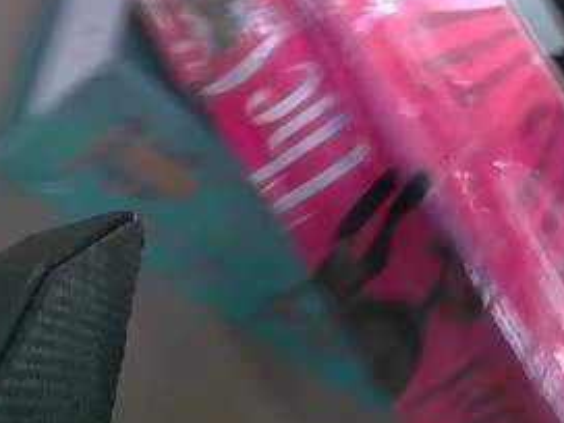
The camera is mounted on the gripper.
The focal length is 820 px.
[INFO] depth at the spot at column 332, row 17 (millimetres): 107
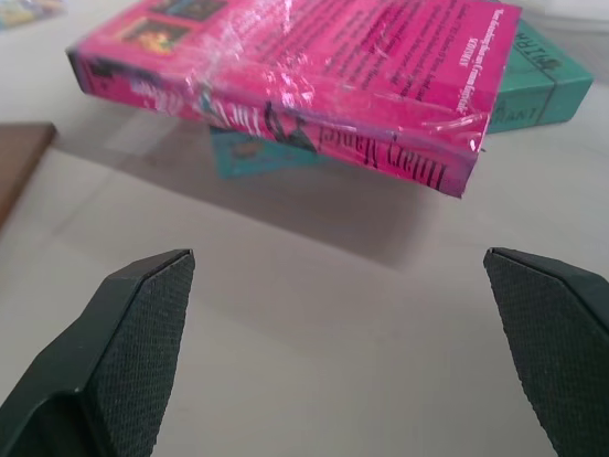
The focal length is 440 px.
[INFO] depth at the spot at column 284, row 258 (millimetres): 225
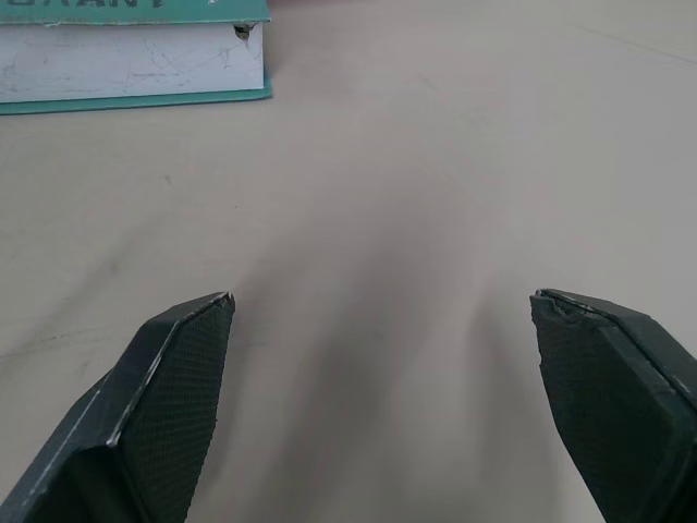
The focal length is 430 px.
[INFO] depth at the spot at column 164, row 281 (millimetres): 119
